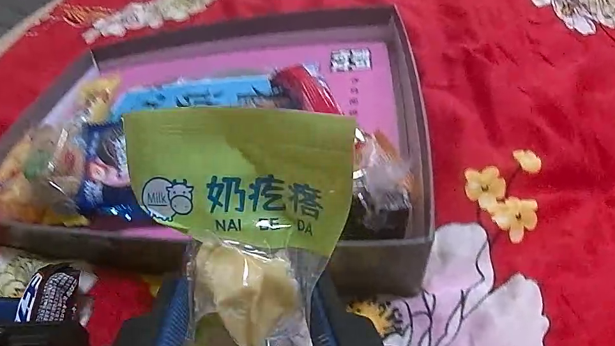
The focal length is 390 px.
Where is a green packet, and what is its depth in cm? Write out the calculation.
Pixel: (265, 180)
Edge pixels: (228, 240), (242, 108)
Size in the image = √((242 - 228)² + (240 - 108)²) = 133 px
Actual size ≈ 4.0 cm
Distance = focal length · actual size / size in the image = 390 · 4.0 / 133 = 11.7 cm
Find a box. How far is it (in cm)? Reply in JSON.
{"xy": [361, 53], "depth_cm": 28.4}
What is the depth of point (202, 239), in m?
0.120
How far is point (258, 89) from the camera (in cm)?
28.1
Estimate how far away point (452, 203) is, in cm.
17.1
